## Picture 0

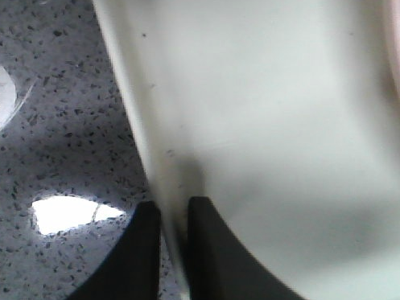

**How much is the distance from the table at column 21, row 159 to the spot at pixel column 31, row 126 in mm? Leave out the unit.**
12

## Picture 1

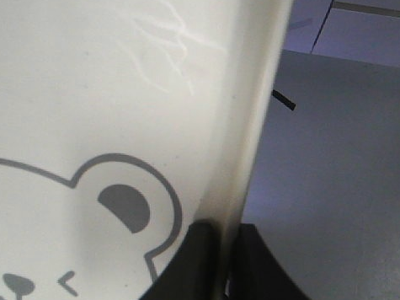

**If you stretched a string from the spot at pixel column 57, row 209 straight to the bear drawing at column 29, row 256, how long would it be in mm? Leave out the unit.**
24

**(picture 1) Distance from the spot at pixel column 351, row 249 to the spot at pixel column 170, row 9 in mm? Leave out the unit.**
1065

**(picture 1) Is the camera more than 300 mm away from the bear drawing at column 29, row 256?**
no

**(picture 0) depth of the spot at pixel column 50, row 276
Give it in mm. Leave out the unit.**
138

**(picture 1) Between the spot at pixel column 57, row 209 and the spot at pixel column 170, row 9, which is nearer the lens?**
spot at pixel column 170, row 9

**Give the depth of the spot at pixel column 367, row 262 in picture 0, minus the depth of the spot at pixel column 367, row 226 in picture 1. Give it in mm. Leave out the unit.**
-904

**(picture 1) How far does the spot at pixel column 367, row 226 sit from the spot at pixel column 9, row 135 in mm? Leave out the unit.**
1056

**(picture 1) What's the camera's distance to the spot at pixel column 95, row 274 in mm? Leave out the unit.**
151

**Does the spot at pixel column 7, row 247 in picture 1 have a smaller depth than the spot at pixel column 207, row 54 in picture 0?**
no

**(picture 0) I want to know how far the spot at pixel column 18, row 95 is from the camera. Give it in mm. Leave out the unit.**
123

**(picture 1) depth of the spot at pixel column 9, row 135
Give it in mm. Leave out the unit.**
140

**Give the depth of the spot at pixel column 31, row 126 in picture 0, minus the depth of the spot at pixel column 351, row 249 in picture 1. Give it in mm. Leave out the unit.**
-927

